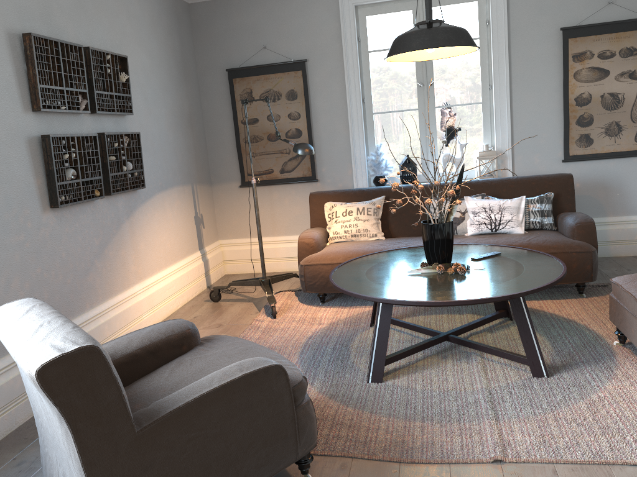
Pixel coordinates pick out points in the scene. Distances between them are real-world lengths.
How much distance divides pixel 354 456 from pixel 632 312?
60.4 inches

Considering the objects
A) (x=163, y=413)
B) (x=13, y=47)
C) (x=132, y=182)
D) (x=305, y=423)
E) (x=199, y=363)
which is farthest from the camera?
(x=132, y=182)

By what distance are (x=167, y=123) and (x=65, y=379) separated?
3524 mm

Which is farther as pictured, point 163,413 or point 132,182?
point 132,182

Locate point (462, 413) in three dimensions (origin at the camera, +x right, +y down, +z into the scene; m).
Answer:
(0.64, 0.80, 2.46)

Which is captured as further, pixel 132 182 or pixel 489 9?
pixel 489 9

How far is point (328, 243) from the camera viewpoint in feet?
14.9

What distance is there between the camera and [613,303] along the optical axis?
116 inches

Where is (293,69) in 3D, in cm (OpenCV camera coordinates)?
(-23, -154, 513)

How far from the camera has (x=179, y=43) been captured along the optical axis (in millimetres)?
4979

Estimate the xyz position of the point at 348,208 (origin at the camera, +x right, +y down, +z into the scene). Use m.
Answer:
(0.24, -0.21, 4.52)

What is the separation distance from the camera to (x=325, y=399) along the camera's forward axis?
2.71m

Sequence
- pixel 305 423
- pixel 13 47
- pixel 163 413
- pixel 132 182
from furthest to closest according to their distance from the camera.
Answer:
pixel 132 182 > pixel 13 47 > pixel 305 423 > pixel 163 413

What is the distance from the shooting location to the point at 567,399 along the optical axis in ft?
8.22

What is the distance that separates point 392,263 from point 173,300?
2016 millimetres

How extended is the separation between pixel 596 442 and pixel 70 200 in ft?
9.74

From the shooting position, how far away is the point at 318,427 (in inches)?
96.9

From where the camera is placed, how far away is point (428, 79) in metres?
5.01

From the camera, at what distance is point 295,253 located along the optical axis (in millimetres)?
5461

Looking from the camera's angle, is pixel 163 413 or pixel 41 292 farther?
pixel 41 292

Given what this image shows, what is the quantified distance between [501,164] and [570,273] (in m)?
1.51

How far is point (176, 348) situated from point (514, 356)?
1698 mm

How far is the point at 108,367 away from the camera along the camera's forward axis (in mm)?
1522
